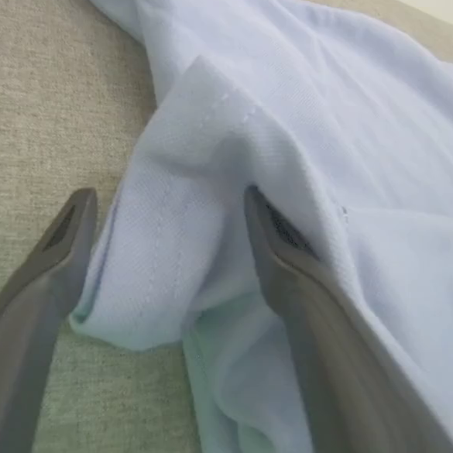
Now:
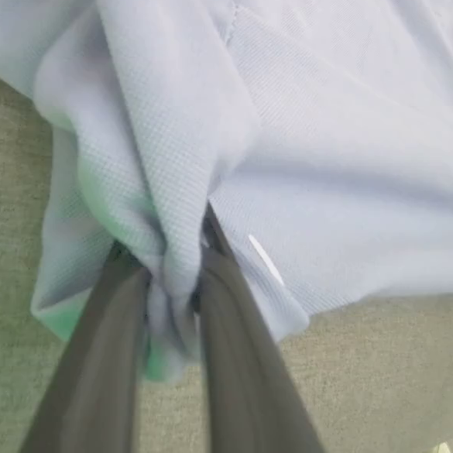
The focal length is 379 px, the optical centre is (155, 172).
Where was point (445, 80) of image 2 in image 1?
out of view
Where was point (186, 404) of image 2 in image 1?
out of view
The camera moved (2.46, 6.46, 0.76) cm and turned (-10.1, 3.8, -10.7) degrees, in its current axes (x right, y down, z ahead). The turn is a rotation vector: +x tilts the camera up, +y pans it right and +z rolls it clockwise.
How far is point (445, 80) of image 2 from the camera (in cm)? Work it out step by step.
Same point in image 1: out of view, so can't triangulate
Estimated depth ~ 27.1 cm
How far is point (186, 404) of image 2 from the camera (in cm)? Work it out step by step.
Same point in image 1: out of view, so can't triangulate
Estimated depth ~ 13.7 cm
